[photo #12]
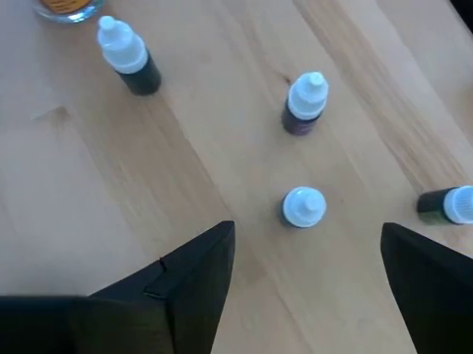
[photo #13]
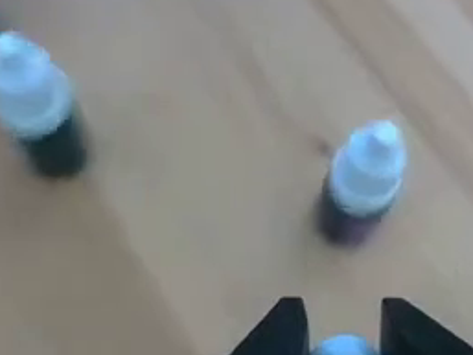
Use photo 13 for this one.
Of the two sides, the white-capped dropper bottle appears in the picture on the right.
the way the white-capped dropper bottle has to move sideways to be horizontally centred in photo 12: right.
